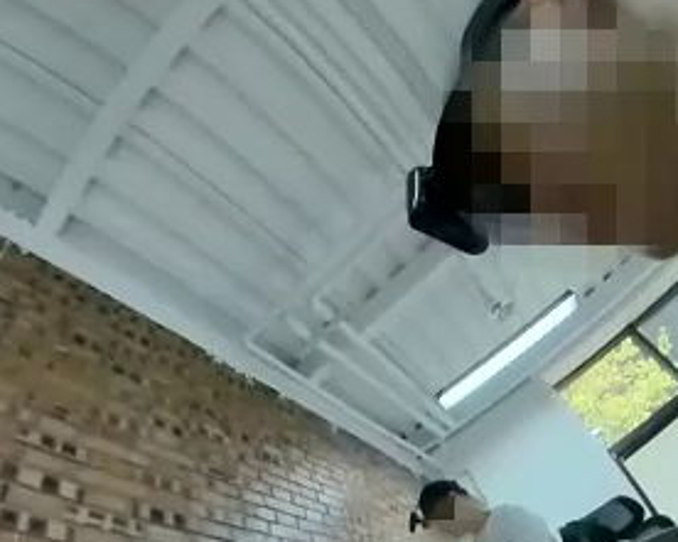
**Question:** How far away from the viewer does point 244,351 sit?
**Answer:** Point 244,351 sits about 1911 millimetres away.

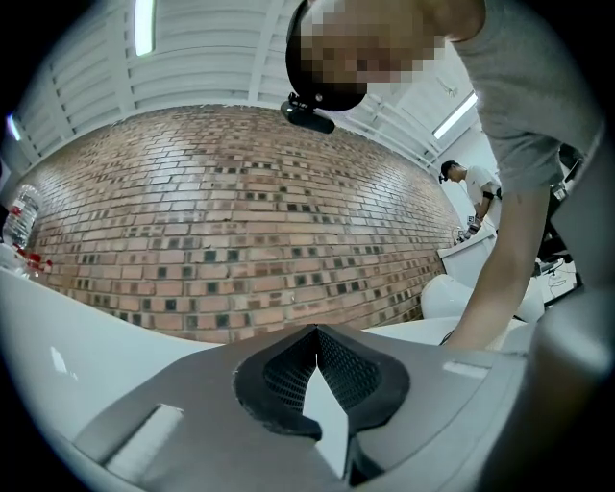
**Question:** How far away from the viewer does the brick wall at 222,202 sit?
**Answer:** The brick wall at 222,202 sits about 592 millimetres away.

